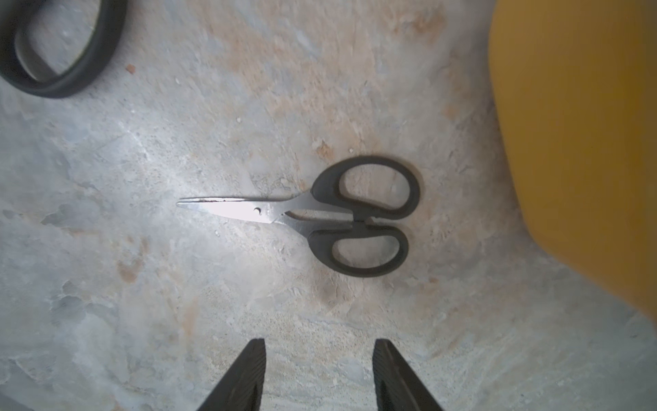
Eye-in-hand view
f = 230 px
my fingertips and the small metal-bladed scissors located at <322, 199>: how far apart (centimeters)? Digits only.
6.2

